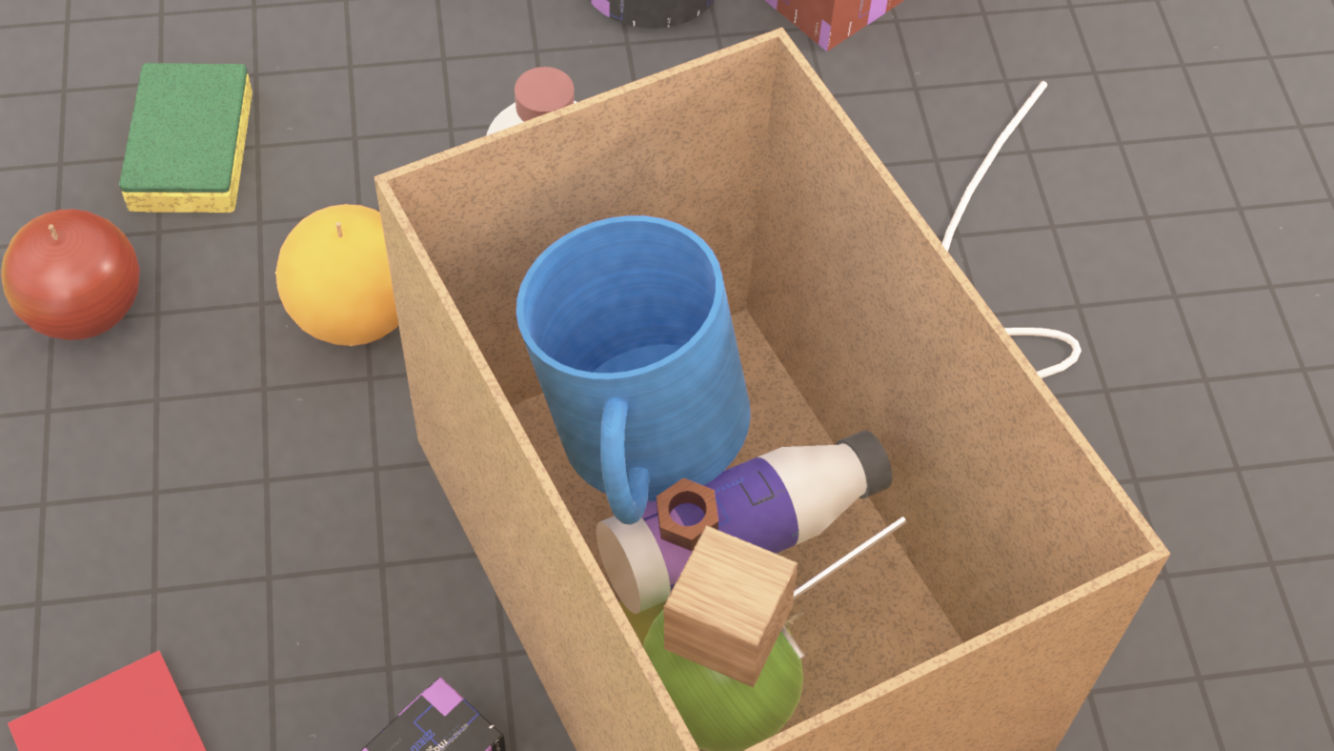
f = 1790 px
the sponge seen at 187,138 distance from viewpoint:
1.023 metres
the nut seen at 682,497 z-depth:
0.792 metres
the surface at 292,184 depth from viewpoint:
1.038 metres
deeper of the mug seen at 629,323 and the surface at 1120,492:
The mug seen at 629,323
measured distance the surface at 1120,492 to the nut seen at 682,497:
0.196 metres
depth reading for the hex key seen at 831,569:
0.779 metres
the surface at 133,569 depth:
0.902 metres
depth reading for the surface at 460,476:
0.862 metres
